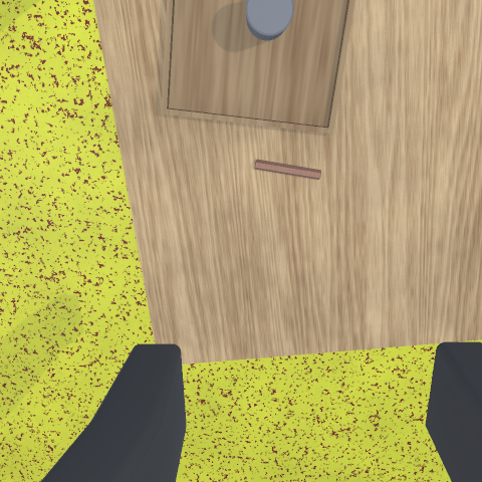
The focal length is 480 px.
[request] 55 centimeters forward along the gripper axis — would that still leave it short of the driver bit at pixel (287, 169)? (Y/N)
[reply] N
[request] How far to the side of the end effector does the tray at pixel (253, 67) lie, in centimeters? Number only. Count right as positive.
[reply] -1.3
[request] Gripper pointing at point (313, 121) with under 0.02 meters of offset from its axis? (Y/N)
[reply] N
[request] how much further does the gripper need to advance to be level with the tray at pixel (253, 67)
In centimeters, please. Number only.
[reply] 28.0
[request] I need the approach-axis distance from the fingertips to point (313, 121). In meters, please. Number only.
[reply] 0.280
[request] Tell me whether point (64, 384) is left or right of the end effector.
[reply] left
